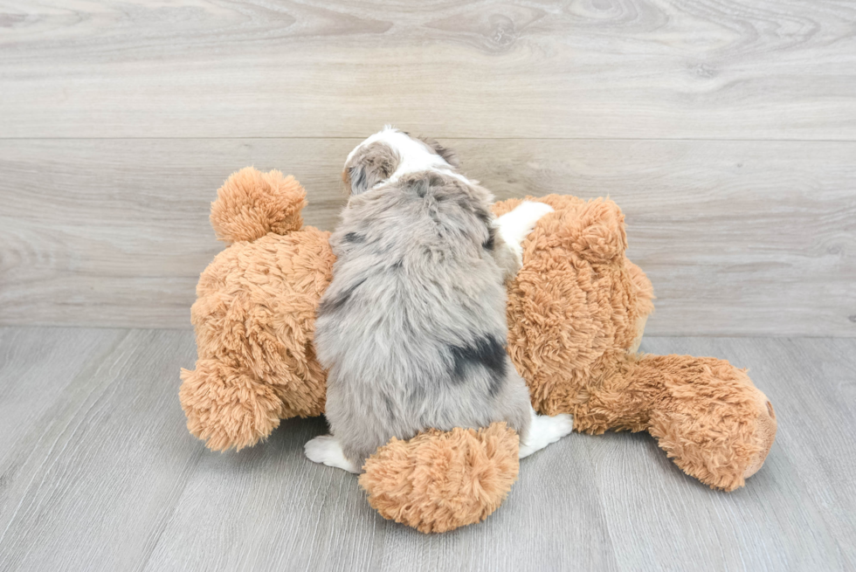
Find the true width of the puppy at (420, 305). In inches, please. Roughly is fine. Don't use digits. six inches
What distance separates the brown teddy bear from the camera? In inches, please. Roughly is fine. Don't use digits. twenty-five inches
Quick check: the brown teddy bear wider than 6.8 inches? Answer yes or no. yes
Guess the length of the brown teddy bear. In inches, please. Roughly is fine. Don't use digits. twenty inches
